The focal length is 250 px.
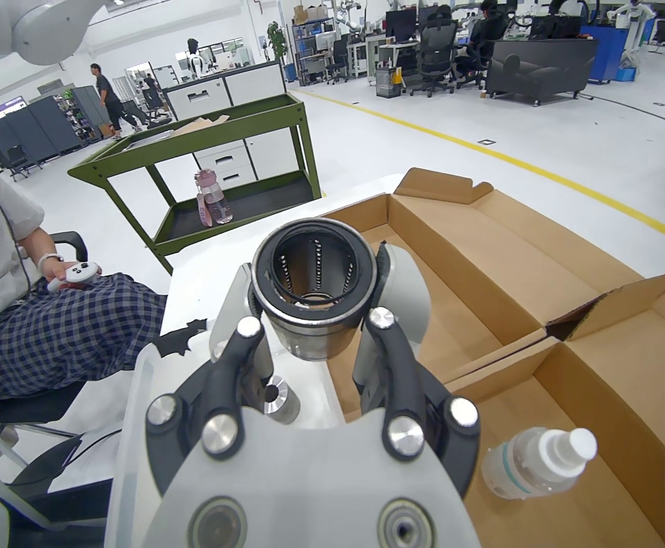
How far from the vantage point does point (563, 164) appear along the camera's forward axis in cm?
158.0

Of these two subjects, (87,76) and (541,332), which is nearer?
(541,332)

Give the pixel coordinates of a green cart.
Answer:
(242, 116)

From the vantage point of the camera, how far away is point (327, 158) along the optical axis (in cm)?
239.1

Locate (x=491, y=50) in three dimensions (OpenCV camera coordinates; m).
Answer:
(2.246, -2.838, 2.990)

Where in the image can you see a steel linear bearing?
(314, 291)

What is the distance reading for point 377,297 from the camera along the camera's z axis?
0.332ft

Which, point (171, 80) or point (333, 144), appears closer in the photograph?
point (333, 144)

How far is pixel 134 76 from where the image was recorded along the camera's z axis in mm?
4954

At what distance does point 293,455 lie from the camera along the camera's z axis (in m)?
0.054

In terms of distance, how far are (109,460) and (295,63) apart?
21.969 feet

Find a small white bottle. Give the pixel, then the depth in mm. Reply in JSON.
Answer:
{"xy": [534, 459], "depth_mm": 133}

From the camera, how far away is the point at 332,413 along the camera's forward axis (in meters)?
0.272

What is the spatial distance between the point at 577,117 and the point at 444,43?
1943mm

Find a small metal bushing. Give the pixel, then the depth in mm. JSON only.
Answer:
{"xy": [281, 398], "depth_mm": 253}

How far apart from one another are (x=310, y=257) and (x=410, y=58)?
4.958m

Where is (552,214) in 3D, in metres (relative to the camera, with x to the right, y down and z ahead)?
(1.219, -0.267, 1.226)

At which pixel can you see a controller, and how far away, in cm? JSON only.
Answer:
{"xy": [78, 272], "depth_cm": 55.6}

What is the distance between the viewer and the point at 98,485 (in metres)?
0.465

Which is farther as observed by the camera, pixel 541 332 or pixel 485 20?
pixel 485 20

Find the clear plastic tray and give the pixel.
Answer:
(141, 379)

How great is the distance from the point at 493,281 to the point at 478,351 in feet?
0.282

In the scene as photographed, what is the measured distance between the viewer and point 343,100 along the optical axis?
4.112 meters
